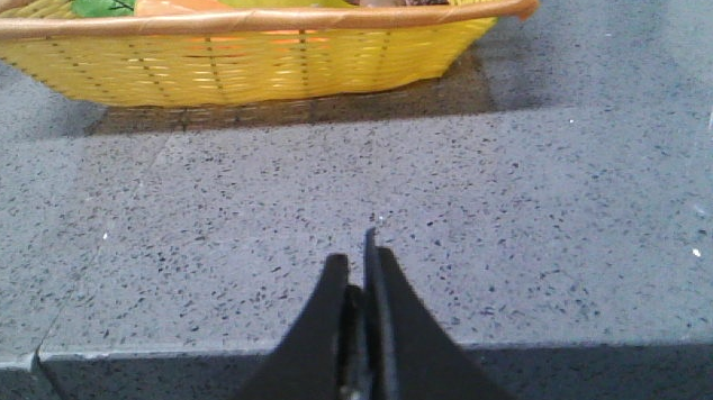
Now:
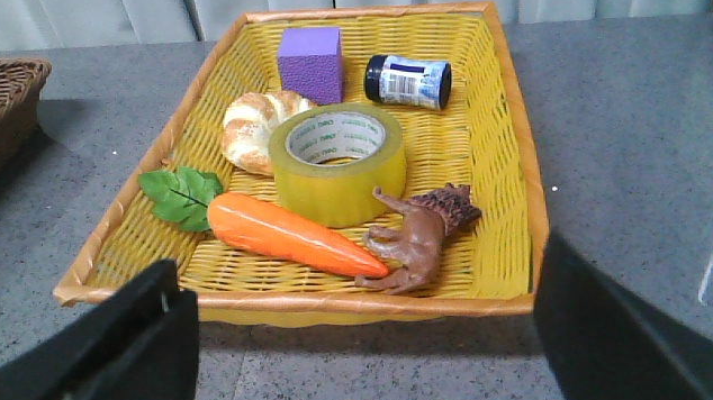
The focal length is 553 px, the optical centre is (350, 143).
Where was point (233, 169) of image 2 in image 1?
hidden
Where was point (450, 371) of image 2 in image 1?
[411, 128]
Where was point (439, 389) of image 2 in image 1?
[398, 141]
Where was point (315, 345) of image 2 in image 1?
[255, 123]
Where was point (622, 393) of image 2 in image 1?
on the gripper
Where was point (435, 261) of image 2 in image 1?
hidden
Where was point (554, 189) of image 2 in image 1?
hidden
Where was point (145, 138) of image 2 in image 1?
hidden
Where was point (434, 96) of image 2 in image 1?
out of view
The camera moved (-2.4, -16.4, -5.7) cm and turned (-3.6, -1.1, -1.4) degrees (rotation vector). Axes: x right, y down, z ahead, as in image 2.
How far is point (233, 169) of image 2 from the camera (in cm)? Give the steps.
Match in image 1: hidden, so can't triangulate
Estimated depth ≈ 50.4 cm
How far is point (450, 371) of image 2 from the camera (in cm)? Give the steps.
Match in image 1: (411, 128)
Lens distortion: small
Corrected for the turn = (411, 128) rotated by (3.6, 1.1, 1.4) degrees = (423, 95)
Parallax in y = 95 - 371 = -276 px
Pixels from centre = 95 - 143 = -48 px
Depth = (focal length · move down - pixels from centre · move ahead) / parallax = (553 · (-16.4) - (-48) · (-5.7)) / (-276) = (-9069.2 - 273.6) / (-276) = -9342.8 / (-276) = 33.9 cm
